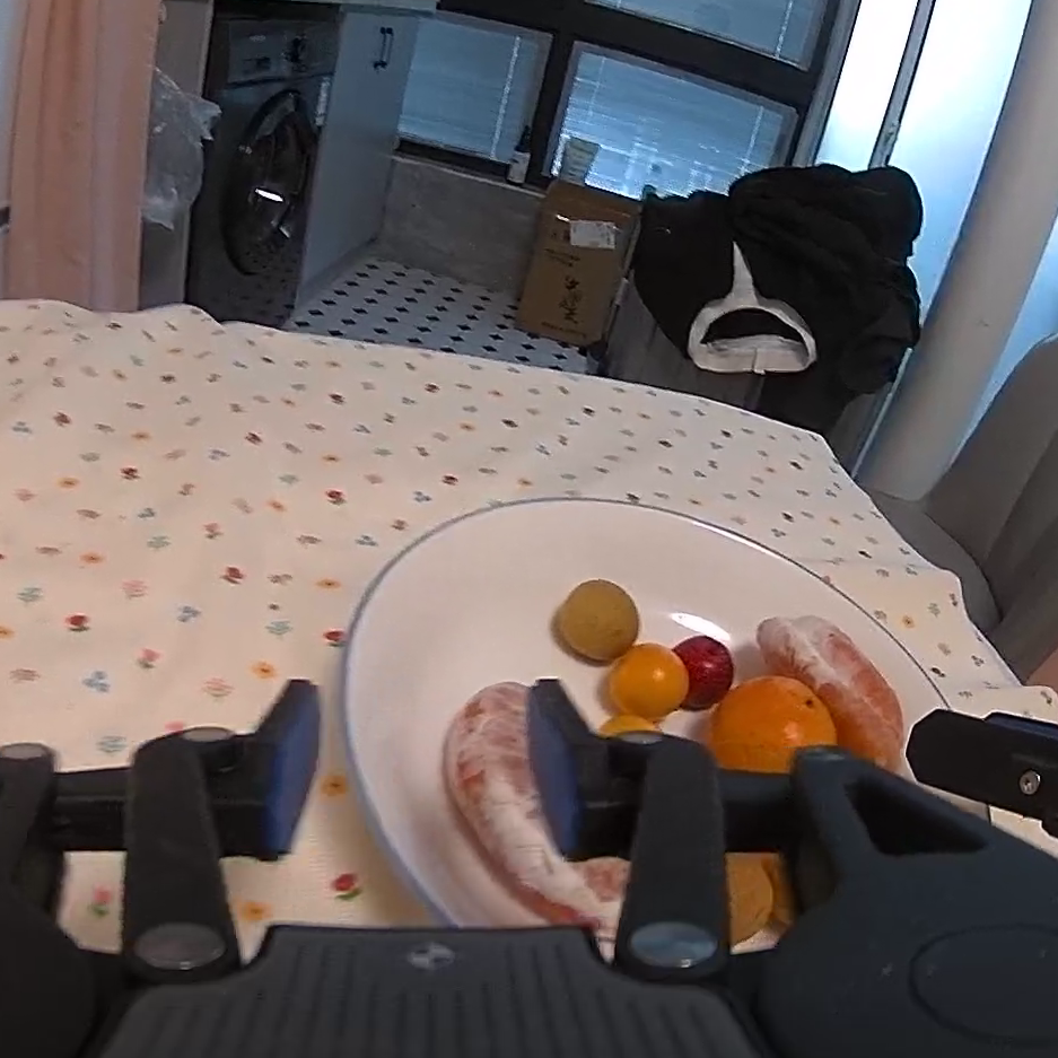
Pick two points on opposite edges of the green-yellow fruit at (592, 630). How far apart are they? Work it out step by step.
Real size ≈ 2.8 cm
Edge pixels: (573, 655), (624, 589)
Size in pixels = √((624 - 573)² + (655 - 589)²) = 83 px
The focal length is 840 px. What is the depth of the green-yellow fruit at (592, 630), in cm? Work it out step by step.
Depth = focal length × real size / size in pixels = 840 × 2.8 / 83 = 28.3 cm
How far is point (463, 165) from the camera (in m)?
2.665
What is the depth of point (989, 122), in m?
1.001
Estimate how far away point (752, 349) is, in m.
1.090
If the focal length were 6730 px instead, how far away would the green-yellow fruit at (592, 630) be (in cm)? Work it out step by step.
Depth = focal length × real size / size in pixels = 6730 × 2.8 / 83 = 227.0 cm
